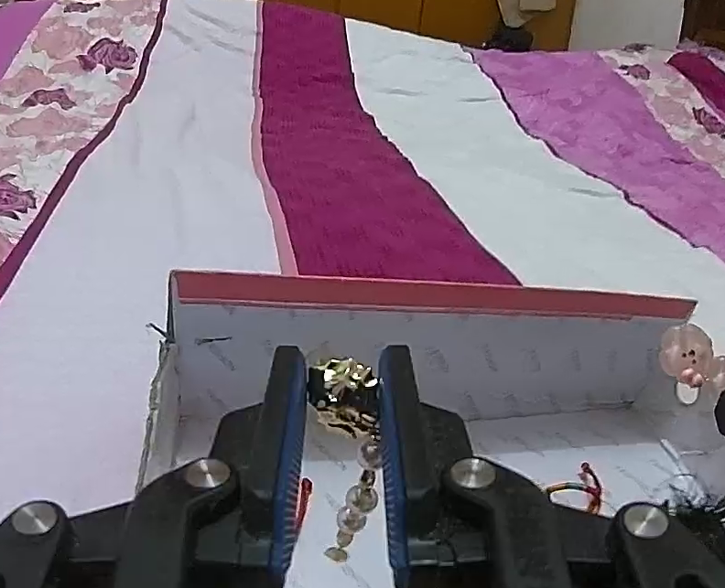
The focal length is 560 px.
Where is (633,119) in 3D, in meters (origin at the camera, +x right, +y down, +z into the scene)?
(0.572, -0.350, 1.040)

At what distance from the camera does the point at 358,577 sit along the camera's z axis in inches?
8.05

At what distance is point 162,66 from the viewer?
84.8 cm

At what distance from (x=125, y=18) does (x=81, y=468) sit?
0.995 metres

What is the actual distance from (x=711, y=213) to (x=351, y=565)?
0.690m

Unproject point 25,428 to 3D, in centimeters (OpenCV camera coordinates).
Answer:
(-16.0, 6.9, 23.0)

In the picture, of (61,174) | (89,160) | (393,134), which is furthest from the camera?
(393,134)

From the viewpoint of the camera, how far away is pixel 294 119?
77.9cm

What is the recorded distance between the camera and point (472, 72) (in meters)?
1.043

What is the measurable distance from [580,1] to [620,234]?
237.8cm

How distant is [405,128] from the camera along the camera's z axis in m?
0.798

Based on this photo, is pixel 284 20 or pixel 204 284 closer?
pixel 204 284

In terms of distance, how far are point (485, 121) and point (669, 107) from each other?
59.3cm

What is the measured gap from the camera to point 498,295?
250 millimetres

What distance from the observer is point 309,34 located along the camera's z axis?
102.6 centimetres

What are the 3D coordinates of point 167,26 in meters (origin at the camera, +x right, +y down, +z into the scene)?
(-0.373, -0.504, 0.940)

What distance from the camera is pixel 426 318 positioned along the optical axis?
0.251 metres

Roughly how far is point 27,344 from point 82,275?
0.268ft

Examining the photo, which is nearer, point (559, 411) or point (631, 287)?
point (559, 411)

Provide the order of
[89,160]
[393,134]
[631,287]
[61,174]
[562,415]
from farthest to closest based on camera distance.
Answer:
[393,134], [89,160], [61,174], [631,287], [562,415]

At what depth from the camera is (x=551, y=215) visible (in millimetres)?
575

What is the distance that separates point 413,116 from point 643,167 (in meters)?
0.395

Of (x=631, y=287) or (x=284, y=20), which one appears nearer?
(x=631, y=287)
